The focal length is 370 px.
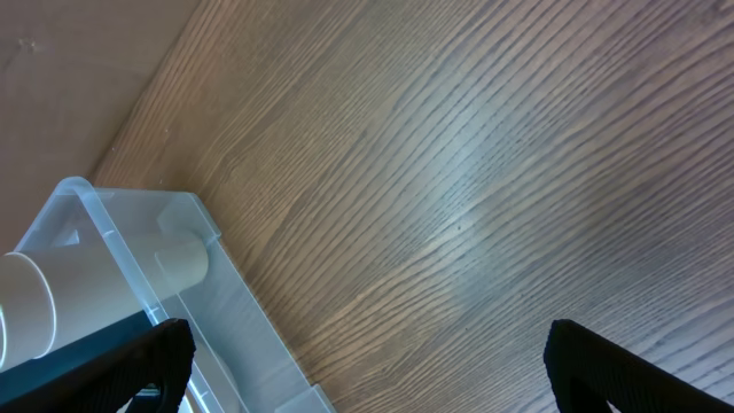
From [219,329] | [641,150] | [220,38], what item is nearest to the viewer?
[641,150]

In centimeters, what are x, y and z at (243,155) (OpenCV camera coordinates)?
(-13.6, -5.6, 42.1)

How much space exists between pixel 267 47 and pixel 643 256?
0.395 metres

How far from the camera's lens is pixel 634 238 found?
0.929 ft

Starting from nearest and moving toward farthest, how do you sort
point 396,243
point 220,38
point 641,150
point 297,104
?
point 641,150, point 396,243, point 297,104, point 220,38

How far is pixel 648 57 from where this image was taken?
0.269 m

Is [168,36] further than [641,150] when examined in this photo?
Yes

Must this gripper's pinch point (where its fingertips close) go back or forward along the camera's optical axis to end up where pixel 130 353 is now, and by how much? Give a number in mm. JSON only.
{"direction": "back", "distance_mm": 22}

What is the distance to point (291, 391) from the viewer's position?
42.3 centimetres

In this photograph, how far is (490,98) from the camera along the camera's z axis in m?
0.314

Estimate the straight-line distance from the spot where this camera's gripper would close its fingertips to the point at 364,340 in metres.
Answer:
0.307

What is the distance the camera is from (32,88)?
382 millimetres

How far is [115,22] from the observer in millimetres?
383

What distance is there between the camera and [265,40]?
0.395m

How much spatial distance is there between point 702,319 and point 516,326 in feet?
0.422

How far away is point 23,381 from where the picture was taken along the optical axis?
0.340 metres

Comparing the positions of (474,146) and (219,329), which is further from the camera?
(219,329)

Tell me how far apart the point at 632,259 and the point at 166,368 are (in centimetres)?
32.3

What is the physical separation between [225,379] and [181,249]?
14.8cm

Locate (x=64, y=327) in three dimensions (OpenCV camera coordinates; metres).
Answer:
(-0.238, 0.098, 0.293)

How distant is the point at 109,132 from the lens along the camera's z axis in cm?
49.1

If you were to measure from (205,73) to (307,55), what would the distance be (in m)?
0.138

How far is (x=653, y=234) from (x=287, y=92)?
34.9cm

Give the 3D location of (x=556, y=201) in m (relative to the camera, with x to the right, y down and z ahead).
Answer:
(0.157, -0.003, 0.302)

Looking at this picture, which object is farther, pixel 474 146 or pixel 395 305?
pixel 395 305

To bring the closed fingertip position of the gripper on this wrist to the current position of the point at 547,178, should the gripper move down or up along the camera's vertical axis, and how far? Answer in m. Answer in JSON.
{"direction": "up", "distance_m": 0.056}

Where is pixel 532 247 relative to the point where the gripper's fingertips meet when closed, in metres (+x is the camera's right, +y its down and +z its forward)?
(0.142, 0.001, 0.217)
